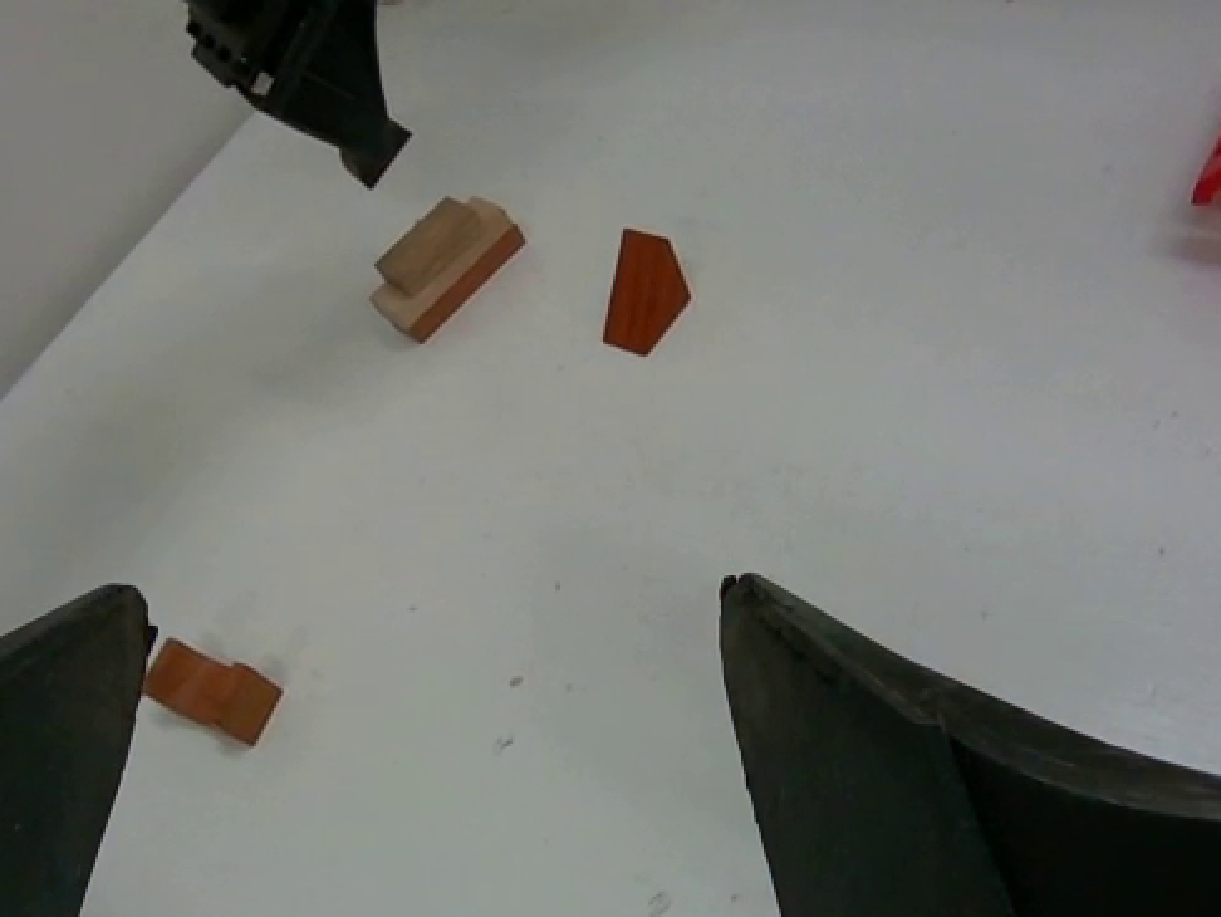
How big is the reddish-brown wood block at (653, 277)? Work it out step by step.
Real size ≈ 5.7 cm
Endpoints: (639, 352), (662, 236)
Size in the image = √((662 - 639)² + (352 - 236)²) = 118 px
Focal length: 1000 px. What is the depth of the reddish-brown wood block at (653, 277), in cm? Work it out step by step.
Depth = focal length × real size / size in the image = 1000 × 5.7 / 118 = 48.3 cm
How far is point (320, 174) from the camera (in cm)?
74.1
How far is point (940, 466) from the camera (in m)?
0.39
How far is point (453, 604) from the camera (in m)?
0.46
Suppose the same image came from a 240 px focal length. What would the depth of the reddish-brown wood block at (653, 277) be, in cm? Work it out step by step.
Depth = focal length × real size / size in the image = 240 × 5.7 / 118 = 11.6 cm
